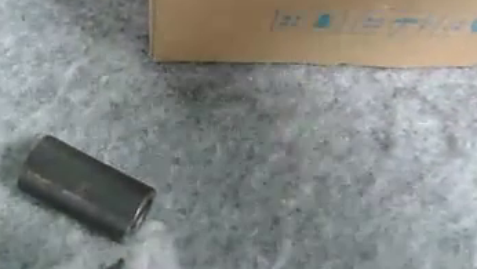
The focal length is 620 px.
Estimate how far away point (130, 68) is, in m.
0.19
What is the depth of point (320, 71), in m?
0.19
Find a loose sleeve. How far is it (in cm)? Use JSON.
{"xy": [88, 188], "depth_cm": 16.2}
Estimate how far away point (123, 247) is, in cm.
17.1
